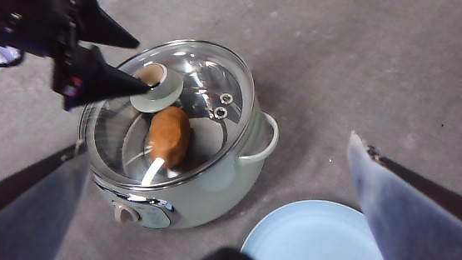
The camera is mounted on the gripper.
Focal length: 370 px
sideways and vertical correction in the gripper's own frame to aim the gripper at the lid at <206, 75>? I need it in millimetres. 22 millimetres to the left, 128 millimetres down.
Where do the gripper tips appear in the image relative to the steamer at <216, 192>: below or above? Above.
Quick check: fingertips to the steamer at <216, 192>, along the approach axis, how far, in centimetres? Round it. 26 centimetres.
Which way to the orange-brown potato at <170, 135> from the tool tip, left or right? Left.
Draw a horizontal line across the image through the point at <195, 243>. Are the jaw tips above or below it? Above.
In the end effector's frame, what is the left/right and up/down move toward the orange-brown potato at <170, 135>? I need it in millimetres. 69 millimetres to the left, 179 millimetres down.
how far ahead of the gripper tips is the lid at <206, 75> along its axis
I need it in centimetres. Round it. 41 centimetres.
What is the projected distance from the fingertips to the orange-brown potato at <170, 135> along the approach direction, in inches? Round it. 13 inches.
